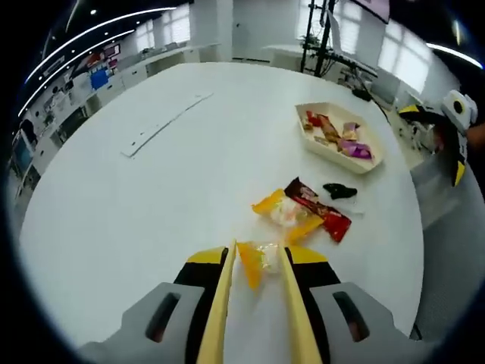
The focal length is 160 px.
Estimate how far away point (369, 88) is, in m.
1.760
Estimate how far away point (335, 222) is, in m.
0.170
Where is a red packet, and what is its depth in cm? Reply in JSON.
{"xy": [336, 224], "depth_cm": 17.0}
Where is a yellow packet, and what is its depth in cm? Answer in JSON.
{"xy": [286, 212], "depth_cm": 17.1}
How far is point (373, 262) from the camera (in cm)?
14.6
